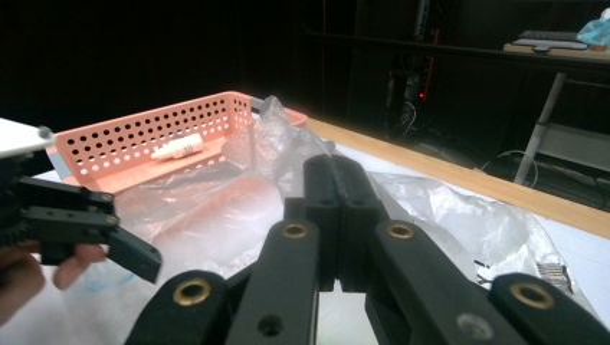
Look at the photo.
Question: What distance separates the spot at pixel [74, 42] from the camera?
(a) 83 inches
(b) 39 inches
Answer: (b)

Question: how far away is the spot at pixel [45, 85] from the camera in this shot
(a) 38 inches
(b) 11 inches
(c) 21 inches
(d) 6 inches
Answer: (a)

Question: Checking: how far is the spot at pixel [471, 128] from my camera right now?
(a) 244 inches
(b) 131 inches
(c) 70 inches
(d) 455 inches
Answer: (c)

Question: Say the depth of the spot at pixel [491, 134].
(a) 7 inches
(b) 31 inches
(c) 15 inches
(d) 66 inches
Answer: (d)

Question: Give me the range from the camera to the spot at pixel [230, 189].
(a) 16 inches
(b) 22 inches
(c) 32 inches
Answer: (a)

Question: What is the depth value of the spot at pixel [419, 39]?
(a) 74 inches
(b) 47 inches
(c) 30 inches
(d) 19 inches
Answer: (a)

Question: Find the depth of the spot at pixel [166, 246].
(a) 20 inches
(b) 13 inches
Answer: (b)

